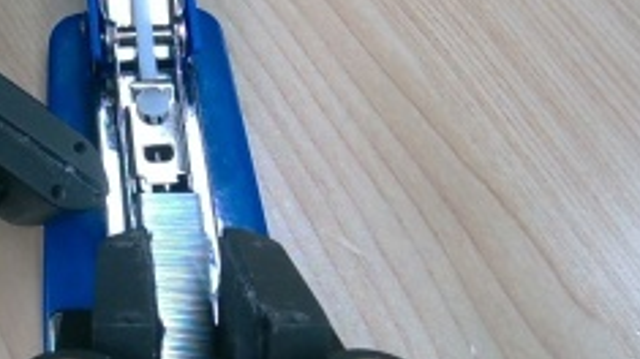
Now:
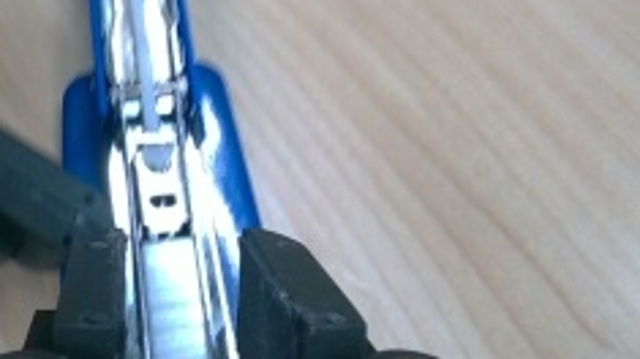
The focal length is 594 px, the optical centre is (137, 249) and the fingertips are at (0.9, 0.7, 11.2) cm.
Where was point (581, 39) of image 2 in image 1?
[583, 5]
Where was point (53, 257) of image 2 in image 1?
[39, 209]
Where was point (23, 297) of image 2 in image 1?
[3, 251]
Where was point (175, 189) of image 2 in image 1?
[171, 140]
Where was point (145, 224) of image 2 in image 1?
[139, 173]
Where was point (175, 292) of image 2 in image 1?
[173, 251]
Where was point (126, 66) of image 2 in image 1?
[121, 6]
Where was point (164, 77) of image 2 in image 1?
[162, 20]
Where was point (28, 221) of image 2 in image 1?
[14, 169]
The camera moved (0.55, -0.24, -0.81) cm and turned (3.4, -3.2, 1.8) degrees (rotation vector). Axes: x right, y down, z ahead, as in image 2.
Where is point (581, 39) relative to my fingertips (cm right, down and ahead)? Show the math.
Same point in image 1: (583, 5)
Lens distortion: small
Without the rotation = (583, 5) rotated by (-3.4, 3.2, -1.8) degrees = (618, 21)
Disparity in x = 618 − 581 = 37 px
Pixels from centre = 618 − 137 = 481 px
Depth = (focal length × move right − pixels from centre × move ahead) ÷ disparity = (594 × 0.55 − 481 × (-0.81)) ÷ 37 = (326.7 − (-389.61)) ÷ 37 = 716.31 ÷ 37 = 19.4 cm
Right of the camera ≈ 14.7 cm
Down from the camera ≈ -7.0 cm
From the fingertips = (right, down, depth) − fingertips = (14.7, -7.0, 19.4) − (0.9, 0.7, 11.2) = (13.8, -7.7, 8.2) cm
Between the fingers? no
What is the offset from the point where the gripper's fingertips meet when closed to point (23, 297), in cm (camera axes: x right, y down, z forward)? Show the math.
Same point in image 1: (3, 251)
Lens distortion: small, but the shift is too small to rely on once the turn is undone
Depth by eye ≈ 16.3 cm
Right of the camera = (x − centre x) × depth ÷ focal length = (23 − 137) × 16.3 ÷ 594 = -3.1 cm
Down from the camera = (y − centre y) × depth ÷ focal length = (297 − 249) × 16.3 ÷ 594 = 1.3 cm
From the fingertips = (right, down, depth) − fingertips = (-3.1, 1.3, 16.3) − (0.9, 0.7, 11.2) = (-4.0, 0.6, 5.1) cm
Between the fingers? no
